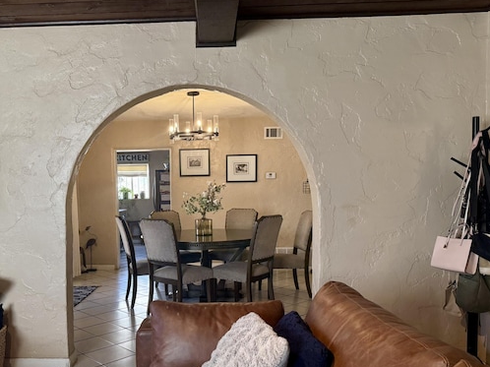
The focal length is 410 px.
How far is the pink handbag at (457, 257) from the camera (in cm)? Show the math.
Endpoints: (431, 256), (478, 256)
Real size ≈ 24.9 cm
Size in the image = 478 − 431 = 47 px
Depth = focal length × real size ÷ size in the image = 410 × 24.9 ÷ 47 = 217.2 cm
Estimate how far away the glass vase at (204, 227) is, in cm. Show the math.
Endpoints: (202, 217), (202, 237)
Real size ≈ 21.4 cm
Size in the image = 237 − 217 = 20 px
Depth = focal length × real size ÷ size in the image = 410 × 21.4 ÷ 20 = 438.7 cm
